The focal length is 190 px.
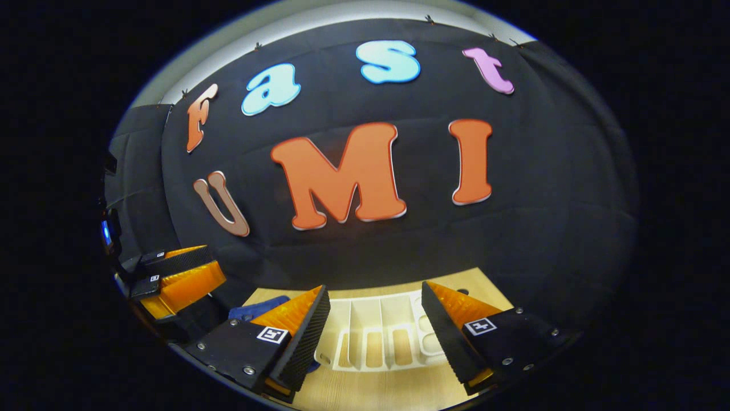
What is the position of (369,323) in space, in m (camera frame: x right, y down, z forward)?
(0.010, 0.375, 0.439)

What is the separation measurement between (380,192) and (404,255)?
261 mm

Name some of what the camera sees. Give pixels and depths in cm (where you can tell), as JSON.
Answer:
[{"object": "pale wooden tabletop", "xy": [394, 387]}, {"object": "blue schoolbag", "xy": [257, 309], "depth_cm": 46.8}, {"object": "bookshelf", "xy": [380, 337], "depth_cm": 40.6}]

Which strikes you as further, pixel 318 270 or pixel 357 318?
pixel 318 270

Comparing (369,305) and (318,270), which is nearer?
(369,305)

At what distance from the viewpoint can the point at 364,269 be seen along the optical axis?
0.610 meters

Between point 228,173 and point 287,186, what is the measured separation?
235 mm

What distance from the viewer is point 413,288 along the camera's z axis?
62.1 centimetres

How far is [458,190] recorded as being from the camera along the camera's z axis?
1.657ft

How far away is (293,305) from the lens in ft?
0.369

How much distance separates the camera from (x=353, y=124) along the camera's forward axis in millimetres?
435

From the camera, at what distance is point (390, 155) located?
0.462 m

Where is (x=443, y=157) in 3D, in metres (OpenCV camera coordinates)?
(0.223, -0.170, 0.470)

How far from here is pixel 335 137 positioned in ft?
1.456

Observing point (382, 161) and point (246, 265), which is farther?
point (246, 265)

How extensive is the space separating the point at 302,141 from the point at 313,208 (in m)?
0.216

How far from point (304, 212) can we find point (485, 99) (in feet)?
2.378

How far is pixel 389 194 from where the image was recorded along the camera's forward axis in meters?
0.497
